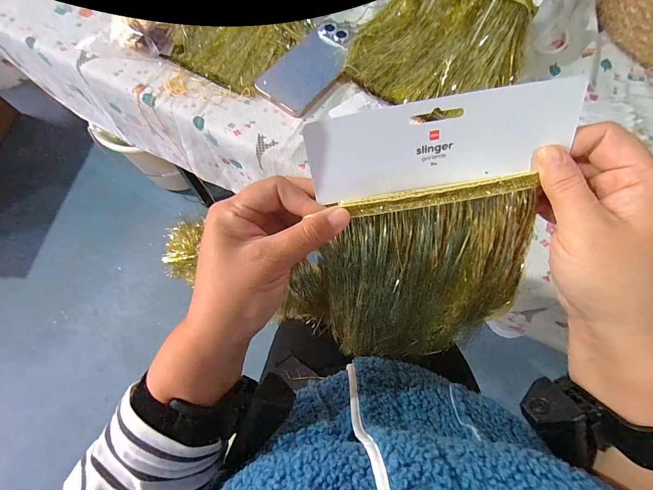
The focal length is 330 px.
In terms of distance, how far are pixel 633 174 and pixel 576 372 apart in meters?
0.14

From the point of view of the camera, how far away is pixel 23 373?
999 millimetres

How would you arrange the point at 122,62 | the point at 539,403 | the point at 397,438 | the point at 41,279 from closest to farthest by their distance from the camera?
the point at 397,438 → the point at 539,403 → the point at 122,62 → the point at 41,279

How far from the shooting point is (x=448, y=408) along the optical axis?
28.5 cm

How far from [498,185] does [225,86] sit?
0.35 m

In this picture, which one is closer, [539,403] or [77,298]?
[539,403]

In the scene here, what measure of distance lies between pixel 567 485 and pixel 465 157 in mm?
195

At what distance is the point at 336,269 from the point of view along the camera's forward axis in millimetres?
324

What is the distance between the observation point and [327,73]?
41.6 centimetres

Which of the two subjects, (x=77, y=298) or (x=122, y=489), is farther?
(x=77, y=298)

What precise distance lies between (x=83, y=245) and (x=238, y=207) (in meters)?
1.19

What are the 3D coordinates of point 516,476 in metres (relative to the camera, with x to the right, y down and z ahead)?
(0.104, 0.127, 0.178)

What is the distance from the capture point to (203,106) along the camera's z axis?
0.40 m

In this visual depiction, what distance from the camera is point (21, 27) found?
17.77 inches

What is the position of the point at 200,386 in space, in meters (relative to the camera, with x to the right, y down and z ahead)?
(-0.084, 0.094, 0.217)

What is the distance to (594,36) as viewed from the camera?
1.485 ft

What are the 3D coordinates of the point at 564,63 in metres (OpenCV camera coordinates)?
(0.324, -0.247, 0.443)

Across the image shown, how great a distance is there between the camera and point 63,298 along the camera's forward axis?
3.536 feet

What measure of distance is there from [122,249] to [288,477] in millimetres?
1220

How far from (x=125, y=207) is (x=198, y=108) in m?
0.96

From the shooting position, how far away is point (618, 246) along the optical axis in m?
0.17

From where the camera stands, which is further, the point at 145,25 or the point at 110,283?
the point at 110,283

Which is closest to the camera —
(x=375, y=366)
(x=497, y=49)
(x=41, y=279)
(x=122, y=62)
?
(x=375, y=366)
